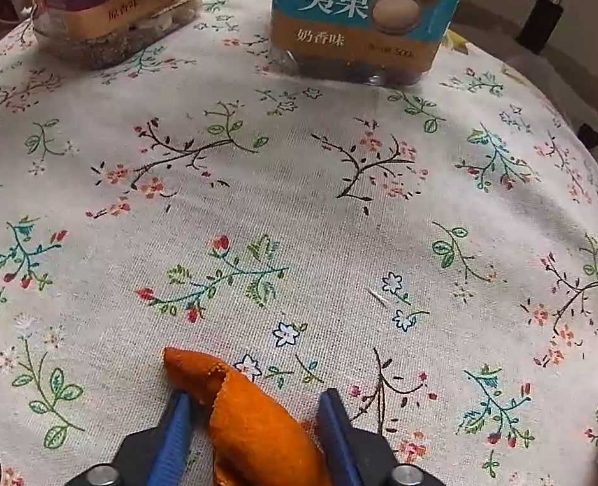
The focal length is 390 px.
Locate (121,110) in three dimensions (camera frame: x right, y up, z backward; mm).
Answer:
(-85, 69, -175)

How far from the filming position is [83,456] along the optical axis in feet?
0.321

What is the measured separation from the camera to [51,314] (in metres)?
0.121

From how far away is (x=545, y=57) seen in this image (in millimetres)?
571

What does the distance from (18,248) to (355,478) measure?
0.493 feet

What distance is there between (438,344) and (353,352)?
0.114 ft

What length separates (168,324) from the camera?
126 mm

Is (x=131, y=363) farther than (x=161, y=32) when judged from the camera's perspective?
No

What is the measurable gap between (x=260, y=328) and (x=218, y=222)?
45 millimetres

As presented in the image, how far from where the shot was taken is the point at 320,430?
0.110m

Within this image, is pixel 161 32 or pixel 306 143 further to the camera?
pixel 161 32

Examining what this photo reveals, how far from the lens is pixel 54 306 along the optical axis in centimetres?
12.2

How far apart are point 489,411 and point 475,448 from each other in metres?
0.015

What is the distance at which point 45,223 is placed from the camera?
0.140 meters

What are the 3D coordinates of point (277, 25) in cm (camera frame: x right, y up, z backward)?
(-0.8, 11.7, -18.6)

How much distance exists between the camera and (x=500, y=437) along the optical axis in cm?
12.3

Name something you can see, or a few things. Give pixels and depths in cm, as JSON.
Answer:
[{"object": "orange peel", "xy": [257, 444], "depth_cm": 9.2}, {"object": "flowered tablecloth", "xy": [200, 170], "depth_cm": 16.1}]

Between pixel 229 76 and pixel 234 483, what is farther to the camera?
pixel 229 76
